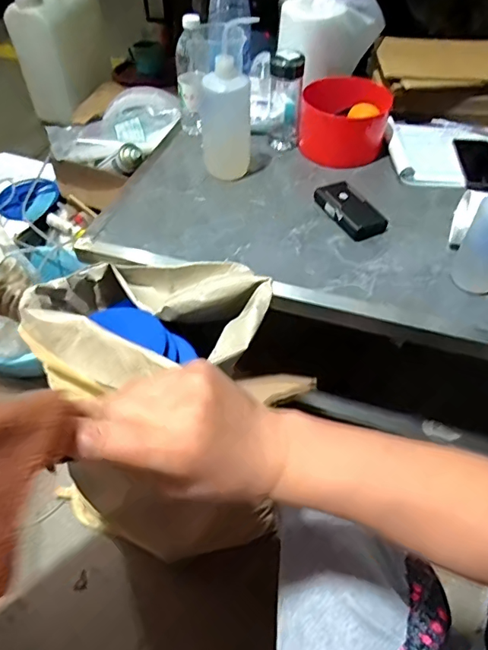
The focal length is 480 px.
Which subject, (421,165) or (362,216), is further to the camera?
(421,165)

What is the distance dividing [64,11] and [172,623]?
1.715 metres

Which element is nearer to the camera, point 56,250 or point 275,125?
point 275,125

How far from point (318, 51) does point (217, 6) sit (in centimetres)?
24.7

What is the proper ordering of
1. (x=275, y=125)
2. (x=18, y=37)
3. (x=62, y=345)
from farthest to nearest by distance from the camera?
1. (x=18, y=37)
2. (x=275, y=125)
3. (x=62, y=345)

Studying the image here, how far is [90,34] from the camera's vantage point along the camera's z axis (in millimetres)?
1592

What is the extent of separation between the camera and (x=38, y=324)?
0.624 meters

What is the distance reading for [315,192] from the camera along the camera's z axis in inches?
32.73

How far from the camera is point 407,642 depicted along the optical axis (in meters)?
0.432

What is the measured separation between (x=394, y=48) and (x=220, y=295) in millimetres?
941

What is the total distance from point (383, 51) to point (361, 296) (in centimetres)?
87.4

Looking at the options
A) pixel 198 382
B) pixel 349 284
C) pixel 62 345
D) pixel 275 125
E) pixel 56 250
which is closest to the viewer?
pixel 198 382

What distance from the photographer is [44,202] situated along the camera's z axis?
49.62 inches

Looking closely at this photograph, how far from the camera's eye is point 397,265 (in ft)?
2.466

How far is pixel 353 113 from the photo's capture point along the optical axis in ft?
3.117

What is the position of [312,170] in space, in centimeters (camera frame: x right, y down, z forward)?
(13.2, -29.7, 91.3)

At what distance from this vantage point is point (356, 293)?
717mm

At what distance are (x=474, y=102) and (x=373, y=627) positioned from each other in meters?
0.948

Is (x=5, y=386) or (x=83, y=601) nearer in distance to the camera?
(x=83, y=601)

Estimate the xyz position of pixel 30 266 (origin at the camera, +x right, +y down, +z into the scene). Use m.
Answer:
(-0.519, -0.143, 1.152)

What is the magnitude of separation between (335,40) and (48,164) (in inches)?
32.26

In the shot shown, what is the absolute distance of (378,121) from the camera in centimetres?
88.8

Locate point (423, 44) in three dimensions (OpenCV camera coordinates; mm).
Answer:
(426, -665, 1126)
